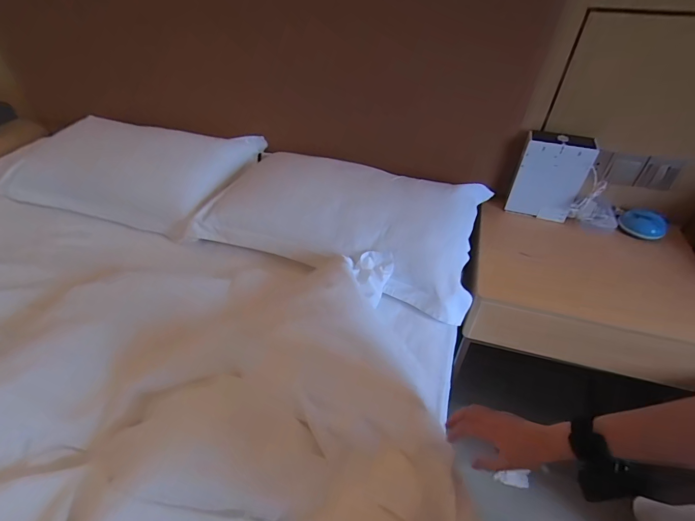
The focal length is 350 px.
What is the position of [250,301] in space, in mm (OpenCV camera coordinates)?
(-199, 84, 716)

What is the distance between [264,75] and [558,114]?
3.415 ft

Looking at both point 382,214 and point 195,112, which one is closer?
point 382,214

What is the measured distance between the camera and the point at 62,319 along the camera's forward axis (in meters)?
0.618

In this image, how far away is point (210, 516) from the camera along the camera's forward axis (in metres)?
0.460

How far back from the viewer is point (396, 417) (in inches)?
21.94

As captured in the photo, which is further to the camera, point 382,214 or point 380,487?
point 382,214

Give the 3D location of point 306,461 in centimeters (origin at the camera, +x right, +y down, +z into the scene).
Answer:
(-6.1, 30.1, 52.5)

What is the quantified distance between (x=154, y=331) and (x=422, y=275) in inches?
22.44

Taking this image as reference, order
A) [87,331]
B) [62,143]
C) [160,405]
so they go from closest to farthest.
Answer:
[160,405] < [87,331] < [62,143]

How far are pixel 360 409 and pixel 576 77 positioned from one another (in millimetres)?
1092

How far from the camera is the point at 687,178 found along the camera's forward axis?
0.980 m

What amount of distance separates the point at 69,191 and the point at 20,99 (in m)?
0.773

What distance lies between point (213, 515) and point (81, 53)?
5.789ft

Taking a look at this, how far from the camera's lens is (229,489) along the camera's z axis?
482 mm

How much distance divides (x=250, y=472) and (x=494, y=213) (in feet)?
3.044

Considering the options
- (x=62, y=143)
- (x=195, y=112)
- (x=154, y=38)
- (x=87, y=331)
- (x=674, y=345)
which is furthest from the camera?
(x=195, y=112)

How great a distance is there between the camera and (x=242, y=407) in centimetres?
53.2

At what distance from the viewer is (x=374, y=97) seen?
3.611 feet

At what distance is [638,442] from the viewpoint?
1.275ft

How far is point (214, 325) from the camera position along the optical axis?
2.097ft

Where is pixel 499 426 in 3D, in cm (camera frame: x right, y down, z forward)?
(21.3, 23.1, 49.0)
